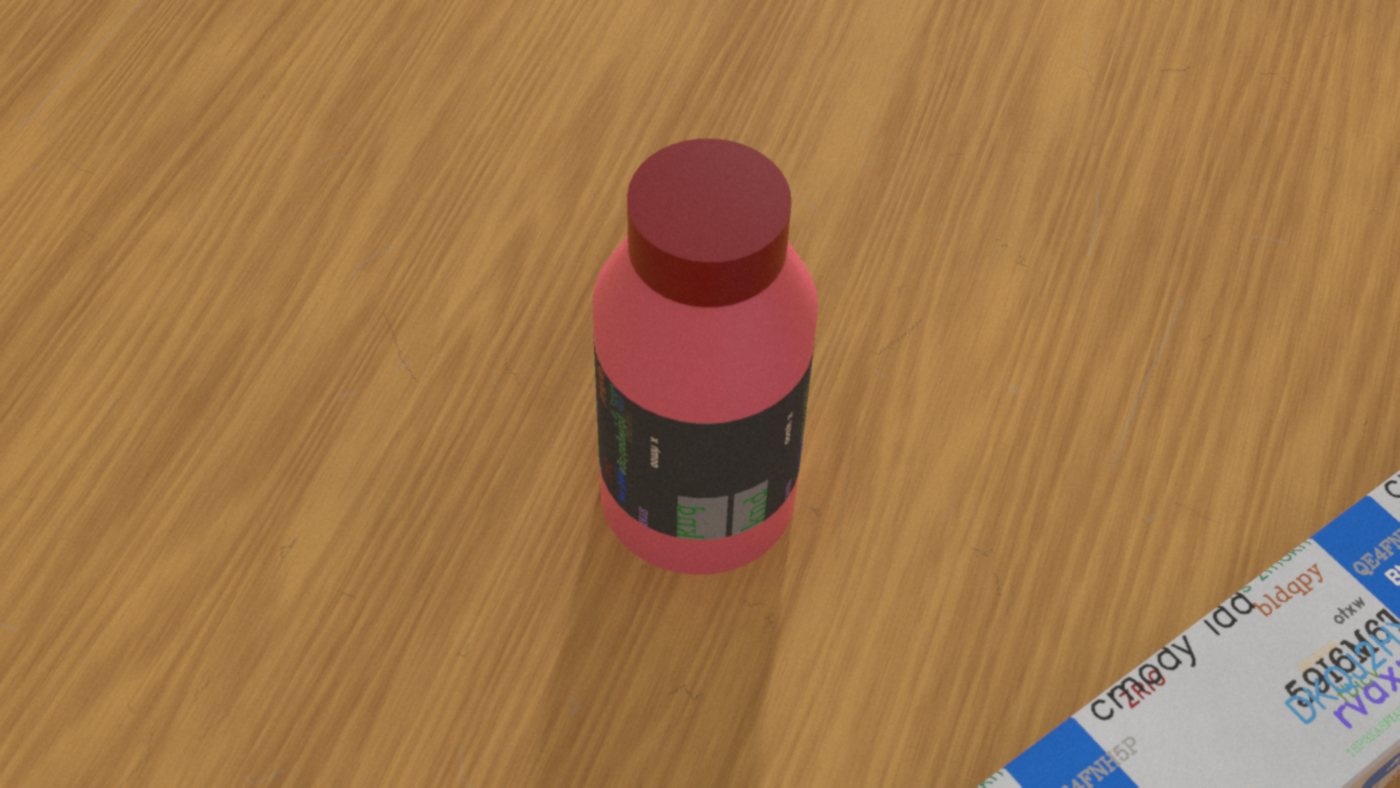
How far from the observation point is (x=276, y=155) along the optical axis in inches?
18.35

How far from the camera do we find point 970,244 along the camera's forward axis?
17.86 inches

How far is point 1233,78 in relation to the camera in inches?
19.28

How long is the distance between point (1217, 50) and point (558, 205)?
18.7 cm

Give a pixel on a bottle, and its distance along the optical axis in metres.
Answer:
(703,360), 0.338 metres

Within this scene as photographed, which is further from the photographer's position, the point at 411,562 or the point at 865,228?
the point at 865,228

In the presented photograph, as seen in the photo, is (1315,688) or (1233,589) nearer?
(1315,688)

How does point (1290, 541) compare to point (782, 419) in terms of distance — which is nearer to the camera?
point (782, 419)

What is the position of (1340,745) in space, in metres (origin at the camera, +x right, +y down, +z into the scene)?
(0.117, 0.064, 0.330)

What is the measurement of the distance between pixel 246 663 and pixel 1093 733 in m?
0.17

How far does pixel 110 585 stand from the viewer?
392 millimetres

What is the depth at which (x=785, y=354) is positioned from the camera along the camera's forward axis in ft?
1.13

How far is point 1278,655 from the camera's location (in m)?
0.34

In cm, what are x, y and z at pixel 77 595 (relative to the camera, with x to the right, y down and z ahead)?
(-13.4, 4.3, 39.1)

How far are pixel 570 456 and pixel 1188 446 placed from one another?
0.14 metres

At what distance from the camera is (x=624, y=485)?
380mm

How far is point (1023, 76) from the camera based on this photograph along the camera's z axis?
48.8cm

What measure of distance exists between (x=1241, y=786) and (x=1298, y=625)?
0.120ft
